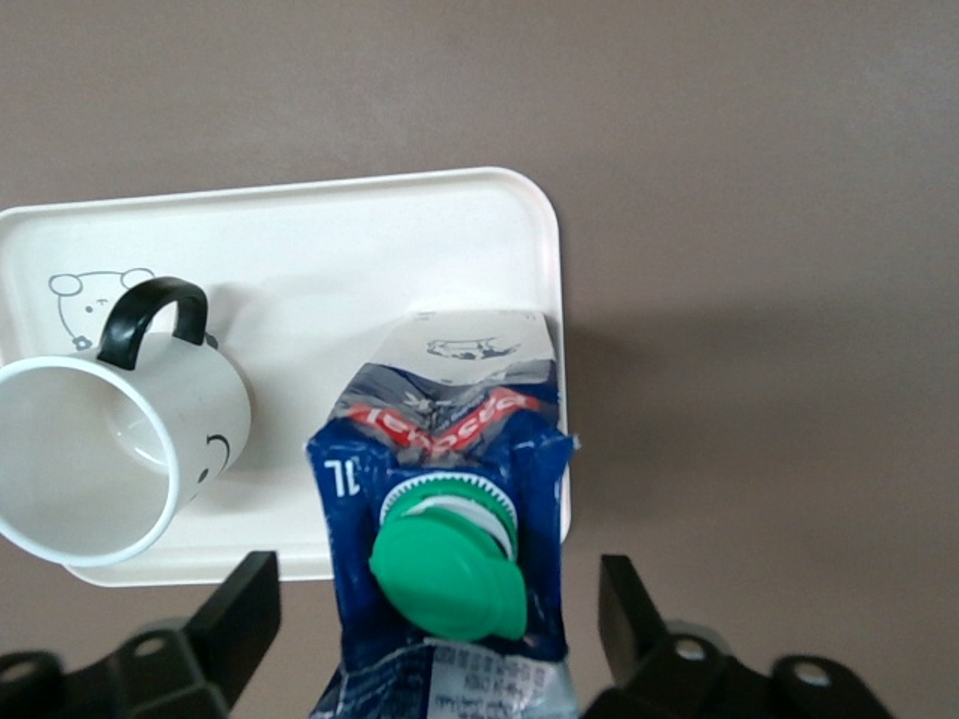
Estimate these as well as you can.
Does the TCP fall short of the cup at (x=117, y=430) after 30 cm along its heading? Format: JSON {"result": false}
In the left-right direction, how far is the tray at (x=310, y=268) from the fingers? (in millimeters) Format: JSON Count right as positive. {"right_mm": -78}
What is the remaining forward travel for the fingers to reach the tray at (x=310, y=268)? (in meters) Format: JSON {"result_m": 0.150}
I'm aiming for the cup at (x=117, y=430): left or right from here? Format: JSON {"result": "left"}
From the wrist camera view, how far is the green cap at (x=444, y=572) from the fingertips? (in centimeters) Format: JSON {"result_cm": 4.6}
